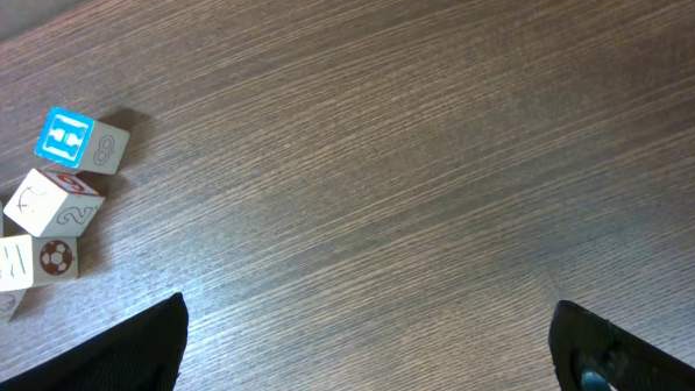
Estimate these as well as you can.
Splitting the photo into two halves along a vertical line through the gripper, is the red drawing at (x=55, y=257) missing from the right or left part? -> Right
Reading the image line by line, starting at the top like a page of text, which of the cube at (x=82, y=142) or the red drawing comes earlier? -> The cube
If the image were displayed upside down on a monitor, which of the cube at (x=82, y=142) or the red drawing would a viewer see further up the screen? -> The red drawing
